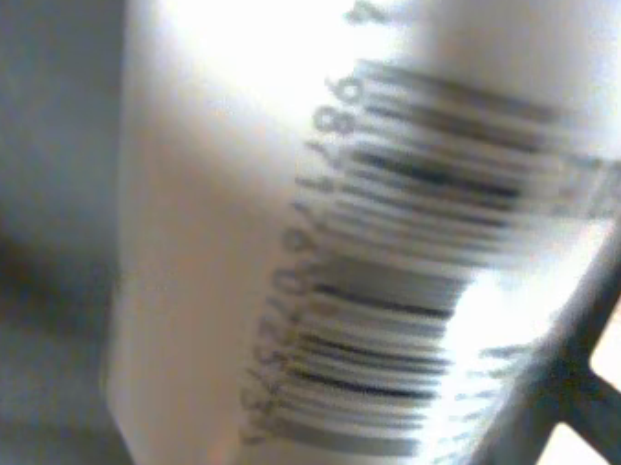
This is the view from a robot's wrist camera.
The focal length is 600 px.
Question: Tell me how far into the scene the spot at 609,416 sits, measured from the camera. Reply in plain English.
Answer: 3.0 in, roughly.

Question: The spot at 609,416 from the spot at 83,238, distance? Reply in plain English.
Answer: That's roughly 3.0 in.

Question: I want to know how far the spot at 312,427 is from the camera. Reply in plain English.
Answer: Around 2.7 in.

Question: What is the depth value of the spot at 43,445? Reply in plain English.
Answer: 3.7 in, roughly.

